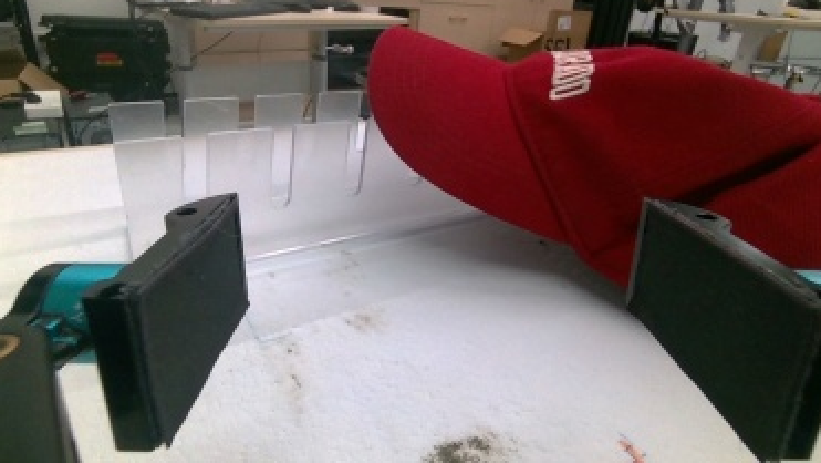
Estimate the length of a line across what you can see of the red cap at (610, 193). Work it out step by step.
True span: about 10.9 cm
Opposite edges: (604, 274), (622, 47)
Apparent span = sqrt((622 - 604)^2 + (274 - 47)^2) = 228 px
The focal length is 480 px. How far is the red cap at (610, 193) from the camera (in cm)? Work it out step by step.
Distance from the camera = focal length * true span / apparent span = 480 * 10.9 / 228 = 22.9 cm
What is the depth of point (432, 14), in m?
2.92
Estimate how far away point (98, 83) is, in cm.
247.0
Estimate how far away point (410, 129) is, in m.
0.23
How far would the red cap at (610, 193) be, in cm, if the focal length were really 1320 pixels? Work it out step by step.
Distance from the camera = focal length * true span / apparent span = 1320 * 10.9 / 228 = 63.1 cm
